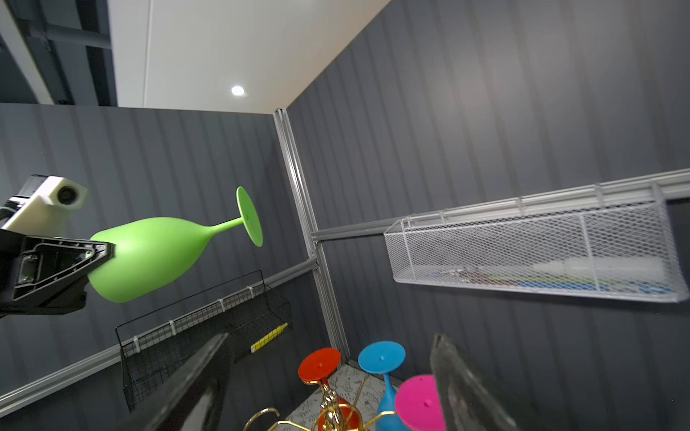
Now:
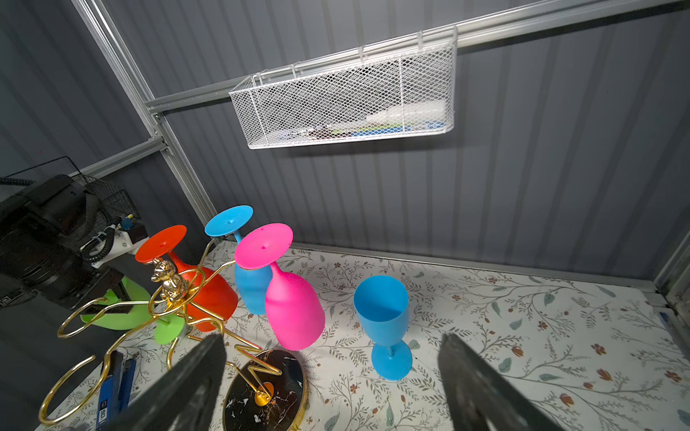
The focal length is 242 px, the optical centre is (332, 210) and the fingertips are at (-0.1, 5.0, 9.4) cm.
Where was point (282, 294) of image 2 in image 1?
out of view
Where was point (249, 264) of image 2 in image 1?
[414, 423]
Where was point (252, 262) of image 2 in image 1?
[416, 421]
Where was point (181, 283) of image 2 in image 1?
[341, 420]
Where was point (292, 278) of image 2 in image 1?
out of view
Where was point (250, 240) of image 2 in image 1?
[410, 391]
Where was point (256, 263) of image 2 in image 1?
[421, 423]
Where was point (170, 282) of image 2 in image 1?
[334, 415]
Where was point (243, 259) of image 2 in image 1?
[406, 415]
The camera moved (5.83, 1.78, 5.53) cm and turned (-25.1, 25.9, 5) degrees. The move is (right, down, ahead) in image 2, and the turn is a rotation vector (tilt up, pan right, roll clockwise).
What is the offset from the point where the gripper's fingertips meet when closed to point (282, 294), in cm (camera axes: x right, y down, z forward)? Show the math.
In image 1: out of view, so can't triangulate
Depth ≈ 33.2 cm
Right of the camera ≈ -6.8 cm
Down from the camera ≈ 10.9 cm
Offset = (right, down, depth) - fingertips = (-6.8, 10.9, 33.2) - (-0.1, 5.0, 9.4) = (-6.7, 5.9, 23.8) cm
Between the fingers? no
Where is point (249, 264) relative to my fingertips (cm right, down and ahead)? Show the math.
In image 1: (414, 423)
Lens distortion: small
Corrected for the turn = (414, 423) rotated by (25.1, -25.9, -5) degrees = (305, 273)
Disparity in x = 305 - 249 = 56 px
Pixels from centre = 305 - 332 = -27 px
Depth = (focal length * move right - pixels from centre * move ahead) / disparity = (242 * 5.83 - (-27) * 5.53) / 56 = (1410.86 - (-149.31)) / 56 = 1560.17 / 56 = 27.9 cm
Right of the camera ≈ -9.5 cm
Down from the camera ≈ 5.9 cm
Offset = (right, down, depth) - fingertips = (-9.5, 5.9, 27.9) - (-0.1, 5.0, 9.4) = (-9.4, 0.9, 18.5) cm
Between the fingers? no
